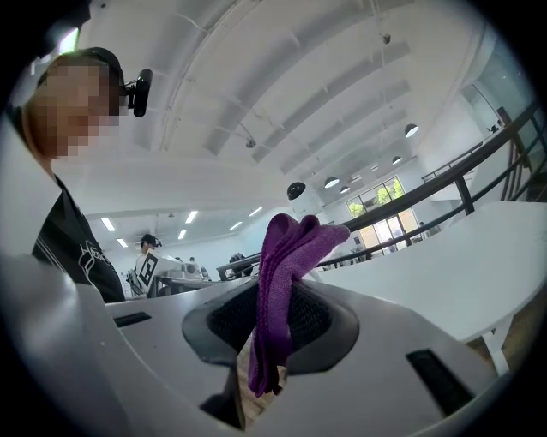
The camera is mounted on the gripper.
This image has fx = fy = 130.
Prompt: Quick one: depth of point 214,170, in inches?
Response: Point 214,170 sits about 120.3 inches away.

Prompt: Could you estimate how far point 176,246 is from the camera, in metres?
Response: About 5.960 metres.

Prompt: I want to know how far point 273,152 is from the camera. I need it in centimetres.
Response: Maybe 407.8 centimetres.

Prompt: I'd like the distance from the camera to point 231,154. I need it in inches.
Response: Its depth is about 137.0 inches.

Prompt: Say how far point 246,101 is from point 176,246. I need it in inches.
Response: They're about 285.8 inches apart.

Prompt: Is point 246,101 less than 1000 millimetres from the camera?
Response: no

